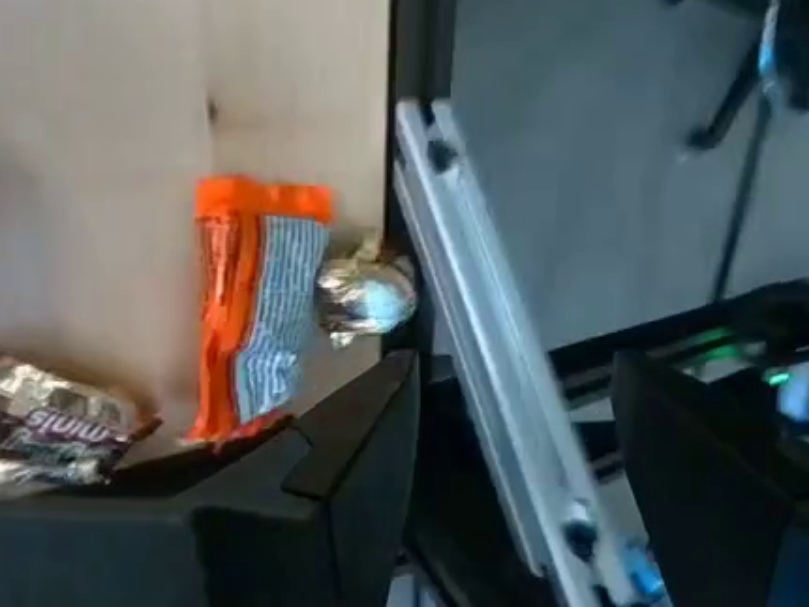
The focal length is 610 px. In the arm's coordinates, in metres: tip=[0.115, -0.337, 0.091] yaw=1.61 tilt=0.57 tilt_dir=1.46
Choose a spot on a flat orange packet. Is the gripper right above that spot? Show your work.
Flat orange packet: at (256, 307)
Going straight down, the gripper lands at: (329, 223)
Gap right in the image ≈ -0.026 m
Gap up in the image ≈ -0.018 m
Image right, in the arm's axes = (cos(yaw), sin(yaw)) = (cos(1.61), sin(1.61)) = (-0.039, 0.999)
Image up, in the arm's axes = (-sin(yaw), cos(yaw)) = (-0.999, -0.039)
Move = gap right × image right + gap up × image up = -0.026 × (-0.039, 0.999) + (-0.018) × (-0.999, -0.039) = (0.019, -0.025) m
Target = tip + move = (0.115, -0.337) + (0.019, -0.025) = (0.134, -0.362) m
Length of the move = √(0.019² + (-0.025)²) = 0.031 m
Lined up (within 0.02 m)? 0.031 ≥ 0.02, so no
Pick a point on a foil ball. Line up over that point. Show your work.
Foil ball: at (365, 292)
Going straight down, the gripper lands at: (329, 223)
Gap right in the image ≈ 0.008 m
Gap up in the image ≈ -0.022 m
Image right, in the arm's axes = (cos(yaw), sin(yaw)) = (cos(1.61), sin(1.61)) = (-0.039, 0.999)
Image up, in the arm's axes = (-sin(yaw), cos(yaw)) = (-0.999, -0.039)
Move = gap right × image right + gap up × image up = 0.008 × (-0.039, 0.999) + (-0.022) × (-0.999, -0.039) = (0.022, 0.009) m
Target = tip + move = (0.115, -0.337) + (0.022, 0.009) = (0.137, -0.328) m
Length of the move = √(0.022² + 0.009²) = 0.024 m
Lined up to begin with (within 0.02 m)? 0.024 ≥ 0.02, so no
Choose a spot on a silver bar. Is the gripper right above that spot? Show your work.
Silver bar: at (34, 423)
Going straight down, the gripper lands at: (329, 223)
Gap right in the image ≈ -0.086 m
Gap up in the image ≈ -0.038 m
Image right, in the arm's axes = (cos(yaw), sin(yaw)) = (cos(1.61), sin(1.61)) = (-0.039, 0.999)
Image up, in the arm's axes = (-sin(yaw), cos(yaw)) = (-0.999, -0.039)
Move = gap right × image right + gap up × image up = -0.086 × (-0.039, 0.999) + (-0.038) × (-0.999, -0.039) = (0.041, -0.084) m
Target = tip + move = (0.115, -0.337) + (0.041, -0.084) = (0.156, -0.421) m
Length of the move = √(0.041² + (-0.084)²) = 0.093 m
Lined up (within 0.02 m)? 0.093 ≥ 0.02, so no
